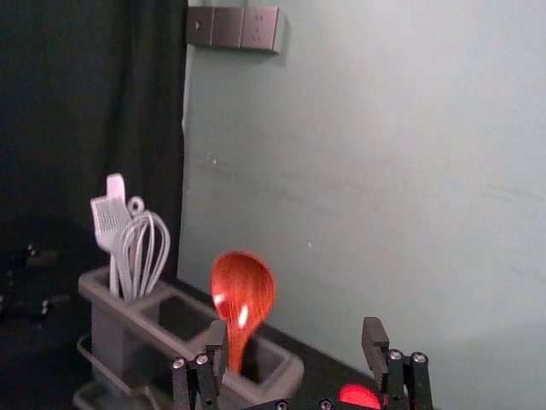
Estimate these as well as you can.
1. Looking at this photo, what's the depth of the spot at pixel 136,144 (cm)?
around 92.5cm
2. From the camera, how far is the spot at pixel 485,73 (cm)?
around 61.5cm
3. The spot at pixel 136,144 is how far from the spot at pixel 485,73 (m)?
around 0.833m
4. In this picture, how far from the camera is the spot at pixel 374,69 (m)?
around 0.705m
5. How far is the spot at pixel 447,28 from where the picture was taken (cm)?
around 62.8cm
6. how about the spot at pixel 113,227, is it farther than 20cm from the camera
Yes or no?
yes
